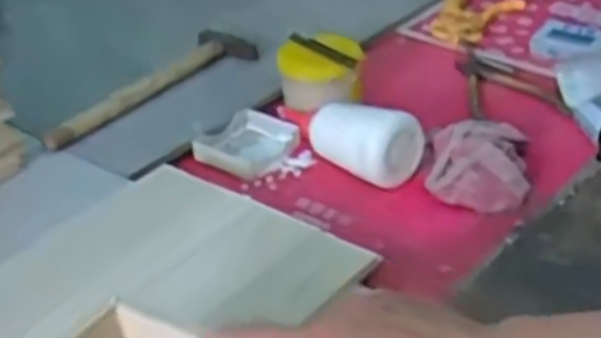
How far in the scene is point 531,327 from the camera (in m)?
0.435

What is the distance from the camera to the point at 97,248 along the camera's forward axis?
75.9 cm

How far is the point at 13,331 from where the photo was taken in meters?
0.671

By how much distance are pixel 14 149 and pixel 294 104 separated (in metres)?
0.259

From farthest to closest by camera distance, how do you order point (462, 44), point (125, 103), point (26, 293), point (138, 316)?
point (462, 44)
point (125, 103)
point (26, 293)
point (138, 316)

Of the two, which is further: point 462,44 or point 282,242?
point 462,44

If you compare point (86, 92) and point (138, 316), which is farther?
point (86, 92)

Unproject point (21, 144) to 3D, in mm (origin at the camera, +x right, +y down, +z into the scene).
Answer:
(-239, -22, 845)

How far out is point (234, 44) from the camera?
102.6 cm

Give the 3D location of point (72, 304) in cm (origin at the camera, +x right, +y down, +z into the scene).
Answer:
(-16.1, 9.6, 69.8)

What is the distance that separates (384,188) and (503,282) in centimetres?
16.1

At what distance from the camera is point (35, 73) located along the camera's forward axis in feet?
3.571

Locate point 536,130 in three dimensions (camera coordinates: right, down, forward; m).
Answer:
(0.212, -0.035, 0.840)

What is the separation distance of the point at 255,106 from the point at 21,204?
24.1 centimetres

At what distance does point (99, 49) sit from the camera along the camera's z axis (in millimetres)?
1137

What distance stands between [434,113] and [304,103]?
22.2 cm

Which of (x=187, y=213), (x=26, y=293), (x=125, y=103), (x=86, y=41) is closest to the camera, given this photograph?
(x=26, y=293)

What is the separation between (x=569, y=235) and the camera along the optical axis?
2.411ft

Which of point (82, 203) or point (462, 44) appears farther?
point (462, 44)

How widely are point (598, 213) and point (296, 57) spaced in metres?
0.318

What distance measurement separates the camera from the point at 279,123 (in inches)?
35.65

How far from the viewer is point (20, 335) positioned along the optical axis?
666 millimetres

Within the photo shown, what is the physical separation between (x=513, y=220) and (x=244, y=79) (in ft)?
1.163
